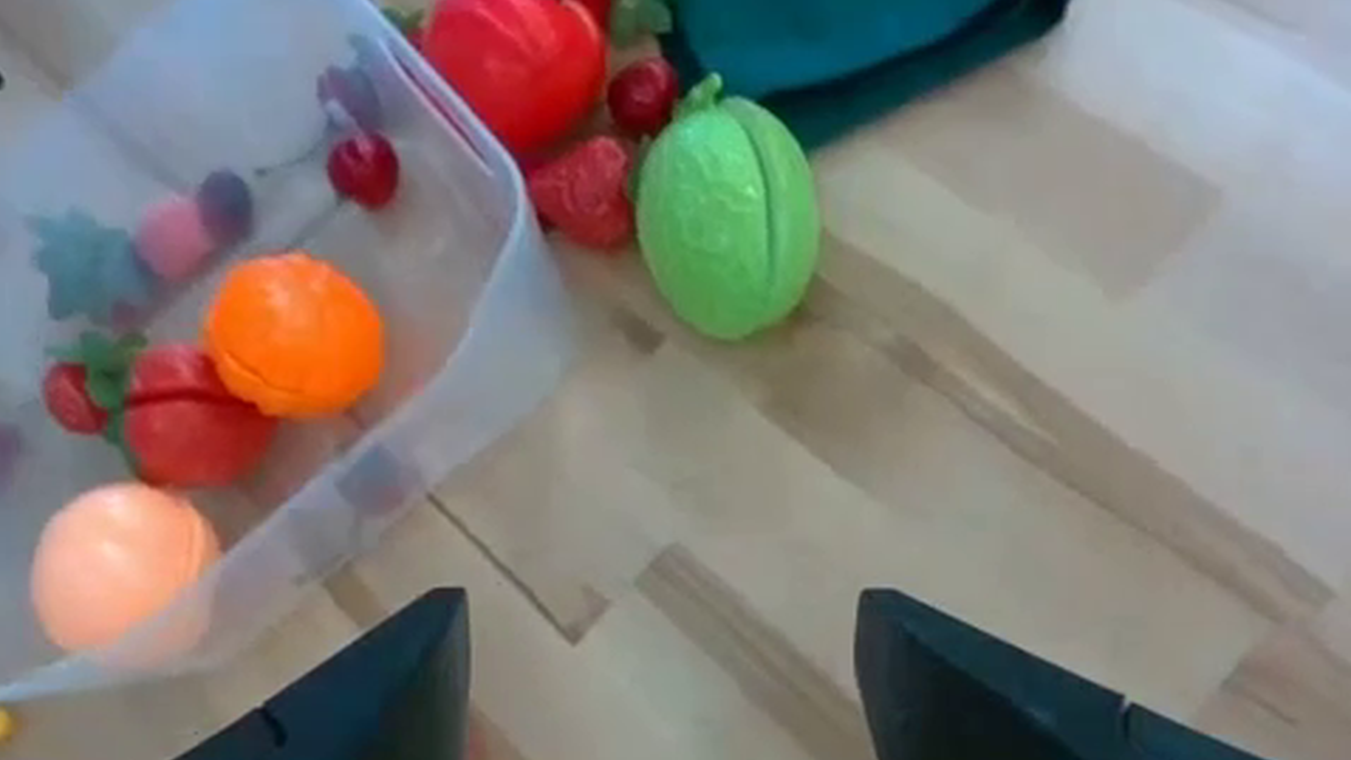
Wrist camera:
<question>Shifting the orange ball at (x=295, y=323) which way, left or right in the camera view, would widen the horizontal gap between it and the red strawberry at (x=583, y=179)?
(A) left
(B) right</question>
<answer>(A) left</answer>
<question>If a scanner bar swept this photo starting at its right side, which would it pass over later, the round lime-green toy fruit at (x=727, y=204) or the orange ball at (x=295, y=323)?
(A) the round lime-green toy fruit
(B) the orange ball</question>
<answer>(B) the orange ball</answer>
